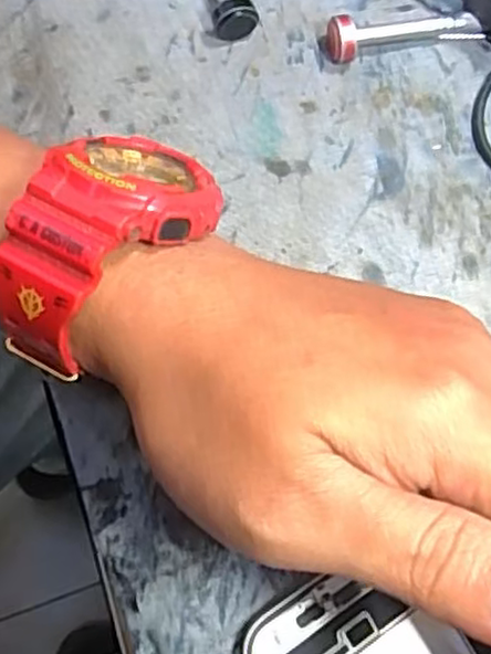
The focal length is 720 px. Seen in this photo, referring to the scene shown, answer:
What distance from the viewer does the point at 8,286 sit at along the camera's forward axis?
0.640 ft

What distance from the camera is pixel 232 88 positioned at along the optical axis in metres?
0.27

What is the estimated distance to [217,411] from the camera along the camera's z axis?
0.560ft

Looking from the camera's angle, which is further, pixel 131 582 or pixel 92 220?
pixel 131 582

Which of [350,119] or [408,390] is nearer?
[408,390]

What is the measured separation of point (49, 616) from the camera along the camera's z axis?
1015 millimetres

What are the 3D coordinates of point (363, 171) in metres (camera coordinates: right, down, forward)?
(0.045, -0.059, 0.262)

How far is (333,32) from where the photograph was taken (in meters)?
0.26

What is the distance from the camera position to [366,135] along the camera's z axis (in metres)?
0.27

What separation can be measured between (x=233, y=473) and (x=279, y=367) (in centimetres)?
2.5

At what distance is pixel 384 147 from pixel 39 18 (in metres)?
0.14

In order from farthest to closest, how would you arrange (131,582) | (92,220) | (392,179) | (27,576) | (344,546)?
(27,576) → (392,179) → (131,582) → (92,220) → (344,546)

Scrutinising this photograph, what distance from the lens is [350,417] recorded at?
0.522 feet

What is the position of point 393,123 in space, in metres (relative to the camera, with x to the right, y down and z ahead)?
(0.058, -0.080, 0.267)

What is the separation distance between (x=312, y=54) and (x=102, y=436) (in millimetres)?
162

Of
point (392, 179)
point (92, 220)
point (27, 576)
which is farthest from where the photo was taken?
point (27, 576)

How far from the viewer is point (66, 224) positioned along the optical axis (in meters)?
0.19

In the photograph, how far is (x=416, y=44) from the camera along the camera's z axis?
27.1 centimetres

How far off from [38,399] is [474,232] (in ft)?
1.10

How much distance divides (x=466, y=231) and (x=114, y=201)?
0.441ft

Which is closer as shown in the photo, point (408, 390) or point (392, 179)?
point (408, 390)

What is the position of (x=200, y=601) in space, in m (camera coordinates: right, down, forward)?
(-0.012, 0.078, 0.227)

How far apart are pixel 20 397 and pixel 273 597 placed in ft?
1.02
